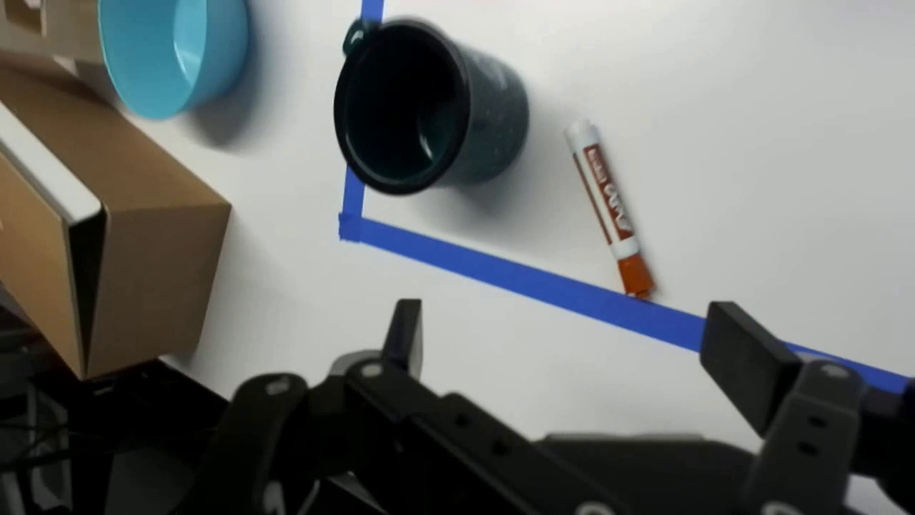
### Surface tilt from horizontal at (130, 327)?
About 89°.

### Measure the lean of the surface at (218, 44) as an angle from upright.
About 24°.

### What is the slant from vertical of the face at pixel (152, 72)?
About 19°.

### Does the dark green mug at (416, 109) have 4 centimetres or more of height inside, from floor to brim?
Yes.

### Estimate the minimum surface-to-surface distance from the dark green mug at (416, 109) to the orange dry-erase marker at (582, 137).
About 3 centimetres.

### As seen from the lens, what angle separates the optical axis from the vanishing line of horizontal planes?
About 56°.

